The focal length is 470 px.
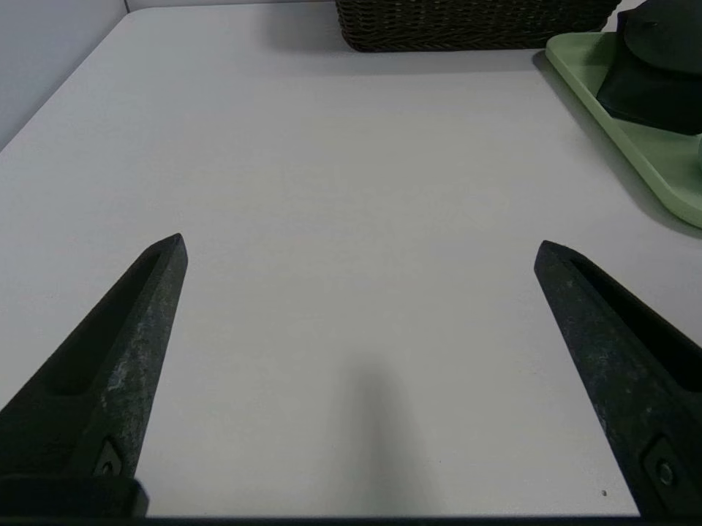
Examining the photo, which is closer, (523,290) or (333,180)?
(523,290)

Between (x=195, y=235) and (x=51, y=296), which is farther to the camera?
(x=195, y=235)

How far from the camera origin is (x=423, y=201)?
0.939ft

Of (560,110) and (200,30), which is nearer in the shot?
(560,110)

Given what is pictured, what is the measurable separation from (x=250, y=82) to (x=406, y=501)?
351mm

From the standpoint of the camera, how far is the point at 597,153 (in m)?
0.32

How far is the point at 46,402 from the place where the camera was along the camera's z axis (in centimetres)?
6.7

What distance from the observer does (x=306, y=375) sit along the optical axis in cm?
20.3

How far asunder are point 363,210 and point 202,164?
118 millimetres

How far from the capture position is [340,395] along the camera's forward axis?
197mm

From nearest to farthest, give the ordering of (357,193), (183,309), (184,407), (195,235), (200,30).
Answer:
(184,407) < (183,309) < (195,235) < (357,193) < (200,30)

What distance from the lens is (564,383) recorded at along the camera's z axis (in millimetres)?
202

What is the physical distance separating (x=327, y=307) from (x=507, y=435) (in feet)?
0.31

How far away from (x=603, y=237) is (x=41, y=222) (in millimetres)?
325

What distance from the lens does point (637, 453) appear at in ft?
0.27

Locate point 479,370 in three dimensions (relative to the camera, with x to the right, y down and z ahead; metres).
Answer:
(0.054, 0.046, 0.206)

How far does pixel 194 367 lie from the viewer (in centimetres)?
20.5

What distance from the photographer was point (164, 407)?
0.19 m

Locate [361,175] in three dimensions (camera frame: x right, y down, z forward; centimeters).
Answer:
(0.6, -5.6, 30.4)

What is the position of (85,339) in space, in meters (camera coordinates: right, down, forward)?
(-0.047, 0.013, 0.080)

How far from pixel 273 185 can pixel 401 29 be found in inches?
8.62

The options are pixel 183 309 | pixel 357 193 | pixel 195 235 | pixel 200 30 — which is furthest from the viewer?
pixel 200 30
